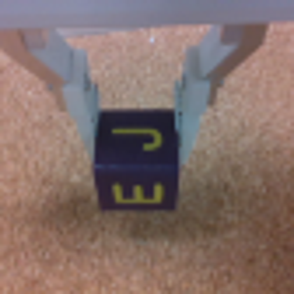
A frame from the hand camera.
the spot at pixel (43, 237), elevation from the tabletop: 0.0cm.
